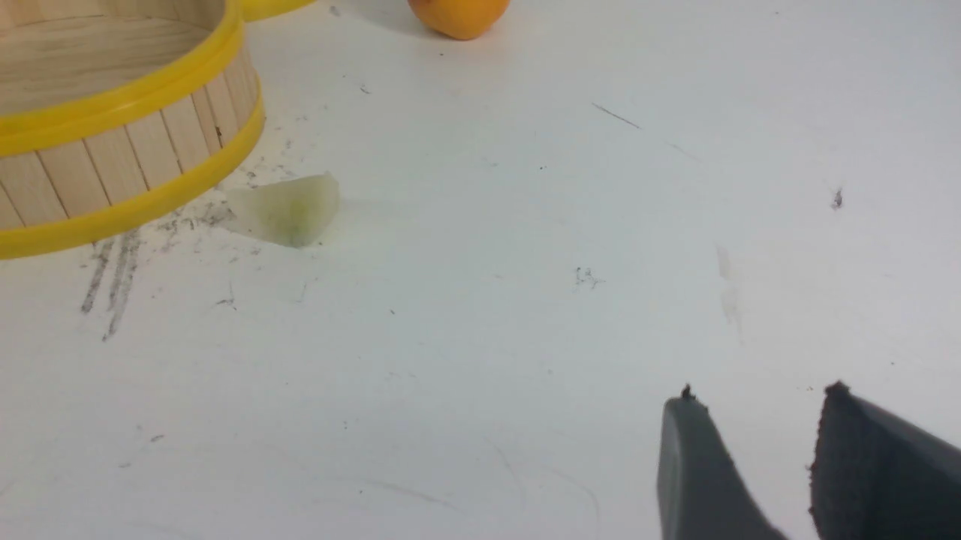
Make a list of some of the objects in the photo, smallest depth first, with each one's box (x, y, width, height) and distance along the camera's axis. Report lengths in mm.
yellow object: [0, 0, 243, 157]; 295 mm
round wooden basket: [0, 0, 264, 258]; 310 mm
pale green fruit slice: [227, 173, 112, 75]; 328 mm
yellow object: [0, 97, 265, 162]; 345 mm

